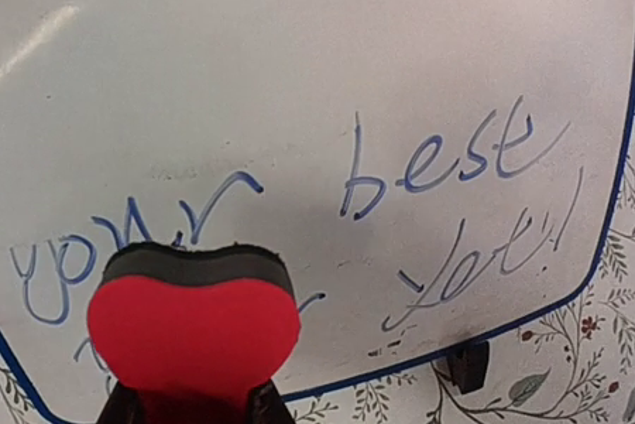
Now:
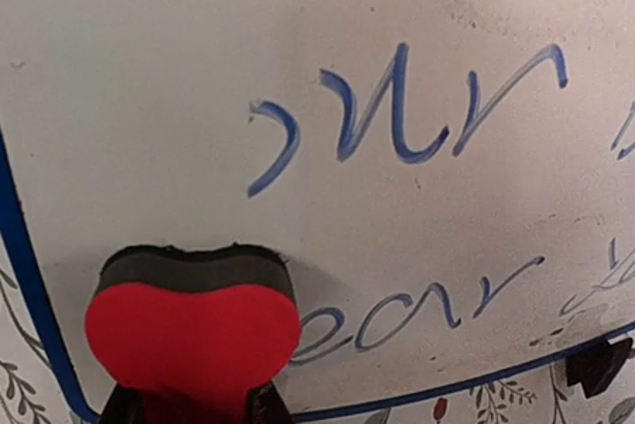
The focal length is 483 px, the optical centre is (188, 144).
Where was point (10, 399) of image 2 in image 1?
[8, 393]
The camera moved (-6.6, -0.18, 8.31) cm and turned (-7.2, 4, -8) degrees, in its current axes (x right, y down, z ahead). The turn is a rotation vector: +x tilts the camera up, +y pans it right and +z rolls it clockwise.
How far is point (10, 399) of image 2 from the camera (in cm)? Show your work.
In image 1: (8, 393)
Lens distortion: too large to triangulate
Estimated depth ≈ 15.2 cm
